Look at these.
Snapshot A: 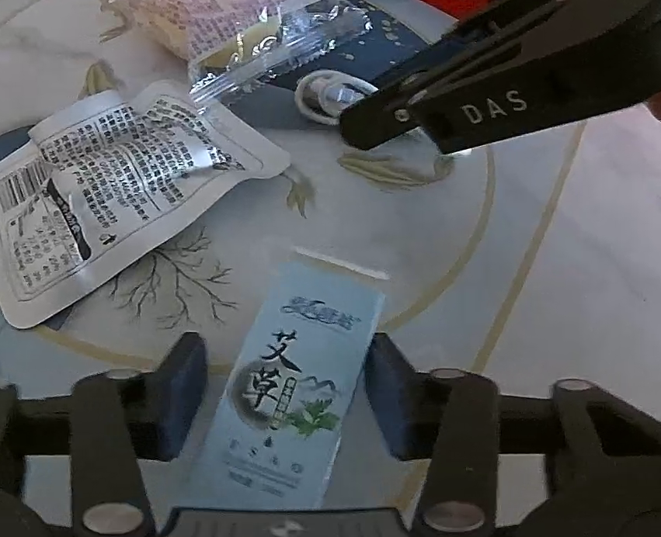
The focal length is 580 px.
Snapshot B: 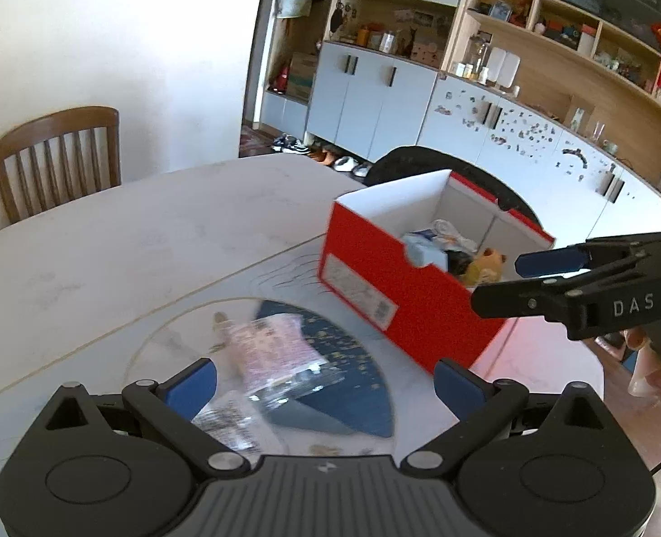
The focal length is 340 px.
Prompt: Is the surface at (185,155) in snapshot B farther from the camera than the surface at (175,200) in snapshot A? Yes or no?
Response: yes

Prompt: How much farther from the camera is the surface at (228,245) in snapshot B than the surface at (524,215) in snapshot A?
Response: 19.4 cm

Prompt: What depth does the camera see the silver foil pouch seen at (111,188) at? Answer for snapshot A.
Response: 17.9 cm

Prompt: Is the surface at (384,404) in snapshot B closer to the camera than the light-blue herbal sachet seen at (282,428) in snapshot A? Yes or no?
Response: no

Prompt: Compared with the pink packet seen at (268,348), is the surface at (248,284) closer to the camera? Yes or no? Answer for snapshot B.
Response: no

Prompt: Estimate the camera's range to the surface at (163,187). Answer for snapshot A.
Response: 19.0 cm

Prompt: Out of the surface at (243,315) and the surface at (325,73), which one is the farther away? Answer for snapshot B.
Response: the surface at (325,73)

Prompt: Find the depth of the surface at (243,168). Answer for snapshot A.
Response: 20.6 cm

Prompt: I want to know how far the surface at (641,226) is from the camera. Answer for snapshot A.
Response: 24.4 cm

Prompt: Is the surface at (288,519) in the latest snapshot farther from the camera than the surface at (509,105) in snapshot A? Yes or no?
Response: no

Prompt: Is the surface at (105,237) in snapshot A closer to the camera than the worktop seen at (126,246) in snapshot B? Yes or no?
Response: yes

